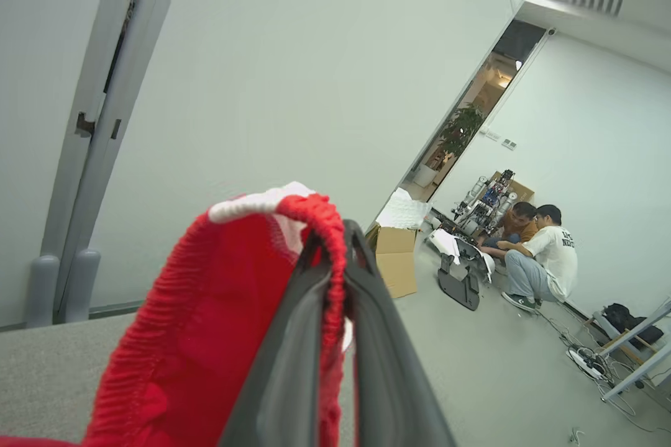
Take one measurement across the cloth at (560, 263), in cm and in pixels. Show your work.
True size ≈ 42.7 cm
Edge pixels: (540, 230), (574, 285)
Size in pixels = √((574 − 540)² + (285 − 230)²) = 65 px
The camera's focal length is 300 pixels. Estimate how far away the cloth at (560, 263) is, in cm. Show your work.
Depth = focal length × true size ÷ size in pixels = 300 × 42.7 ÷ 65 = 197.1 cm
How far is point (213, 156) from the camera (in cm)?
55.9
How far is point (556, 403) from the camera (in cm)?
121.7
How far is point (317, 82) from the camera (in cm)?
59.5
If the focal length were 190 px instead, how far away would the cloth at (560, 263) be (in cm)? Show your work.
Depth = focal length × true size ÷ size in pixels = 190 × 42.7 ÷ 65 = 124.8 cm
